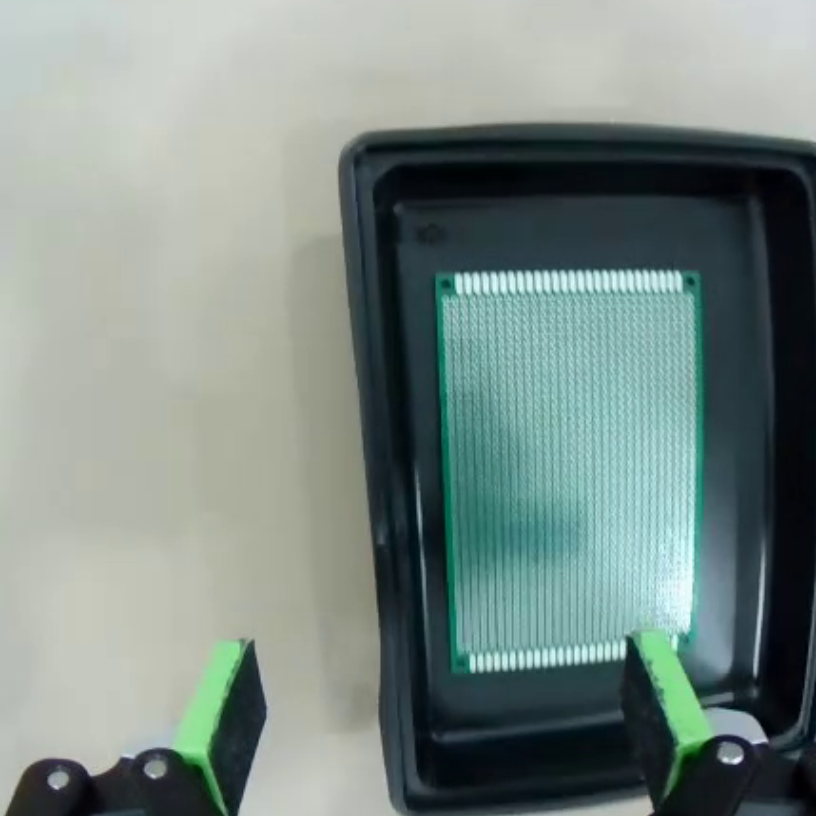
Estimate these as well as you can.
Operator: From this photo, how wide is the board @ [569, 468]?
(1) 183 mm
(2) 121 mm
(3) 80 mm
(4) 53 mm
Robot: (3) 80 mm
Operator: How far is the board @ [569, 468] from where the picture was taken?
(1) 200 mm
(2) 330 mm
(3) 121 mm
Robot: (1) 200 mm
